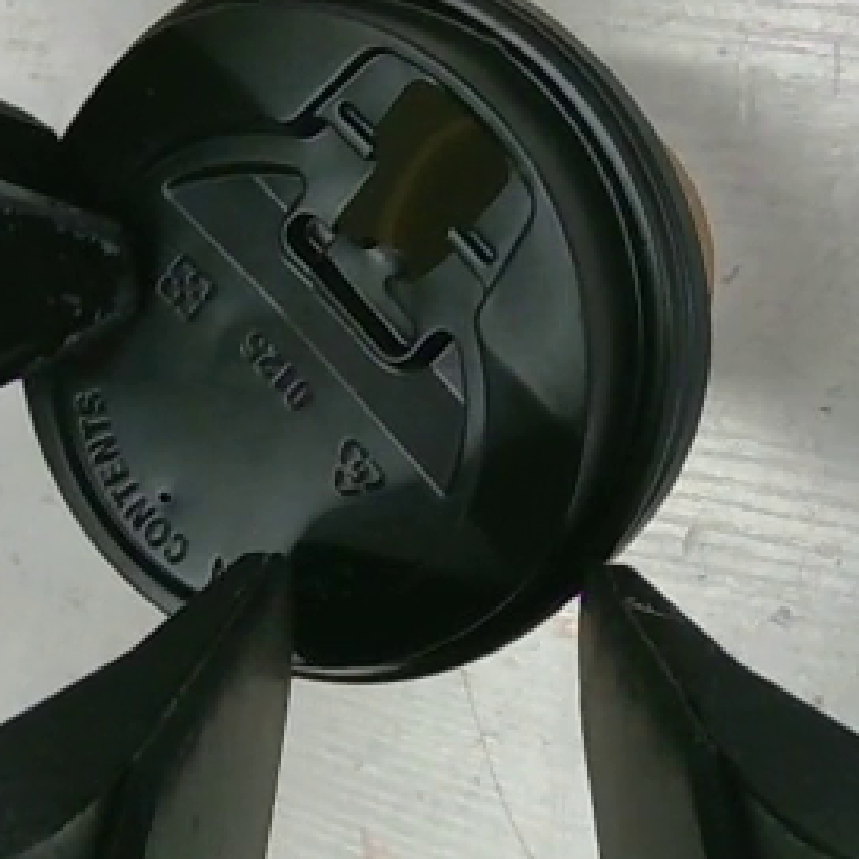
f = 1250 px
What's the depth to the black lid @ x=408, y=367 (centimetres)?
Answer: 14.1 centimetres
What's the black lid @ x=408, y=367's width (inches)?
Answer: 3.4 inches
